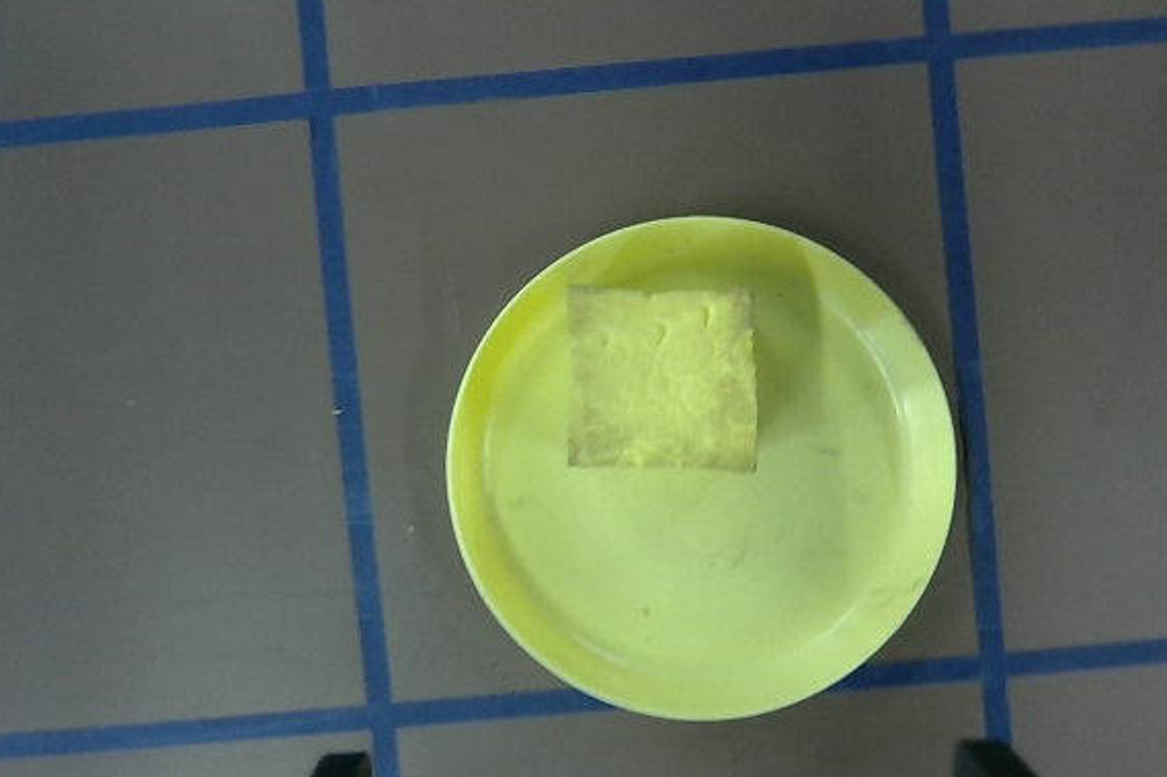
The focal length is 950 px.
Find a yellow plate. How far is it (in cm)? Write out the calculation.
Pixel: (683, 593)
Edges: (448, 468), (954, 468)
Span in pixels = 954 - 448 = 506 px
Real span ≈ 18.6 cm
Distance = focal length · real span / span in pixels = 950 · 18.6 / 506 = 34.9 cm
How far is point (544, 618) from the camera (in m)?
0.358
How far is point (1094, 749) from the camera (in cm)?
36.5
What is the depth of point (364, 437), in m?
0.364
